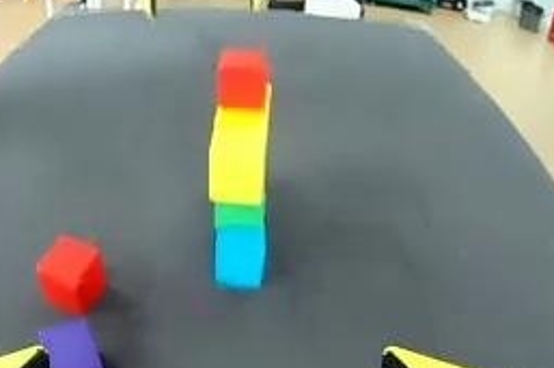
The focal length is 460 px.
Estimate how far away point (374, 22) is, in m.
0.74
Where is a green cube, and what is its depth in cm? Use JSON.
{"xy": [225, 211], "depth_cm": 27.4}
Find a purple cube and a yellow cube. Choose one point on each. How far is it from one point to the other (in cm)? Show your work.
Purple cube: pixel (76, 362), depth ≈ 20.8 cm
Yellow cube: pixel (240, 145), depth ≈ 25.3 cm
Offset in the image plane ≈ 13.9 cm
Depth offset = 25.3 - 20.8 = 4.5 cm
Distance = √(offset in the image plane² + depth offset²) = √(13.9² + 4.5²) = 14.6 cm
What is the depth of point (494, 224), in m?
0.34
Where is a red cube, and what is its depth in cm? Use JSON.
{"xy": [72, 274], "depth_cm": 25.2}
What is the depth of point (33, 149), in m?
0.41
